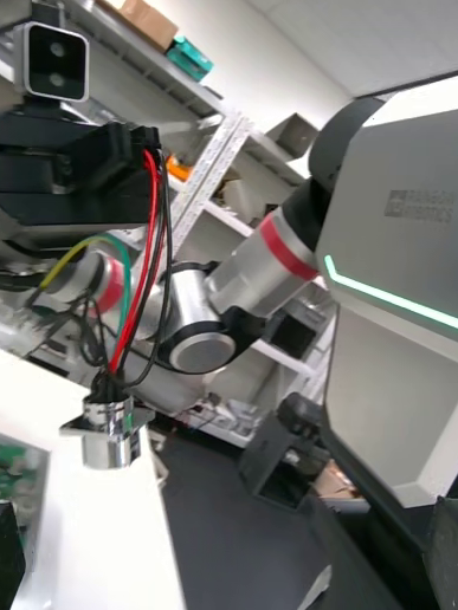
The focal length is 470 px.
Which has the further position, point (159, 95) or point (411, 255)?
point (159, 95)

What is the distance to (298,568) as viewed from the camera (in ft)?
7.91

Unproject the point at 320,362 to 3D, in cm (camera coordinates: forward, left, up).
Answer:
(343.4, -67.5, -42.6)

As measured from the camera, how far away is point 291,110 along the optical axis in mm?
3074

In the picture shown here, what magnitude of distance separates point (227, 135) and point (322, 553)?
252.9 cm

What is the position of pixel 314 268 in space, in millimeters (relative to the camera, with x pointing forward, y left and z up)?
(477, -88, 37)

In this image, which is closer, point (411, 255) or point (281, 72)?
point (411, 255)

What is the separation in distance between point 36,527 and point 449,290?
35.5 cm

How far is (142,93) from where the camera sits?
295.0 cm

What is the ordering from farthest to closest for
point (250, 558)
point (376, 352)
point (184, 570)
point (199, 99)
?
1. point (199, 99)
2. point (250, 558)
3. point (184, 570)
4. point (376, 352)

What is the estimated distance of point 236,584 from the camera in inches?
78.19

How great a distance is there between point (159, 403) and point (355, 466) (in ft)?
7.26

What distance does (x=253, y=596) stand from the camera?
197.6 centimetres

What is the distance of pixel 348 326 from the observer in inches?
13.54

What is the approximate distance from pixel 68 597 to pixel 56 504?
15.6cm

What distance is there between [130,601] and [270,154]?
2760 millimetres

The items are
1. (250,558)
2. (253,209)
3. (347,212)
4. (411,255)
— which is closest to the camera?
(411,255)

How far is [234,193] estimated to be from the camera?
2992 millimetres

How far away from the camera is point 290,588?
219.0 centimetres

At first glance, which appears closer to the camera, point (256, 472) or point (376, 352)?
point (376, 352)

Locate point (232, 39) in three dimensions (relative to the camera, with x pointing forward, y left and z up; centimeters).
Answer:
(285.2, -2.3, 164.5)

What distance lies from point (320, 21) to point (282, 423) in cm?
245.5

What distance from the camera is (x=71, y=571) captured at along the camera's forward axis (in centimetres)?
56.7
